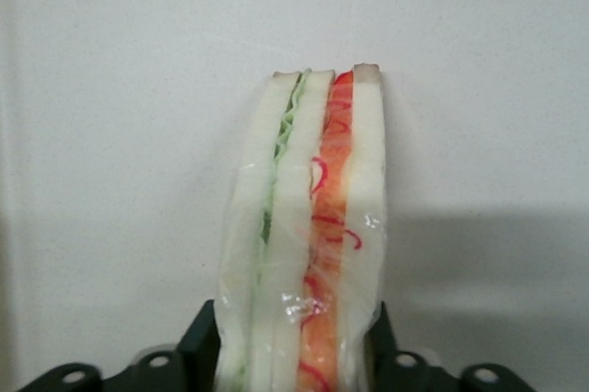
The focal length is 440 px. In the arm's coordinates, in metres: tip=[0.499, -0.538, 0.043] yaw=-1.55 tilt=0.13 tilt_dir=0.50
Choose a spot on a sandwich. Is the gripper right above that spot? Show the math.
Sandwich: pixel (304, 253)
Spot straight below the gripper: (297, 320)
Error right in the picture ≈ 0.007 m
Error up in the picture ≈ 0.032 m
Picture right, in the arm's axes = (cos(yaw), sin(yaw)) = (cos(-1.55), sin(-1.55)) = (0.021, -1.000)
Picture up, in the arm's axes = (-sin(yaw), cos(yaw)) = (1.000, 0.021)
Move = error right * picture right + error up * picture up = 0.007 * (0.021, -1.000) + 0.032 * (1.000, 0.021) = (0.032, -0.006) m
Goal = tip + move = (0.499, -0.538) + (0.032, -0.006) = (0.531, -0.544) m
Distance to move = sqrt(0.032^2 + (-0.006)^2) = 0.033 m
Lined up (within 0.02 m)? 0.033 >= 0.02, so no
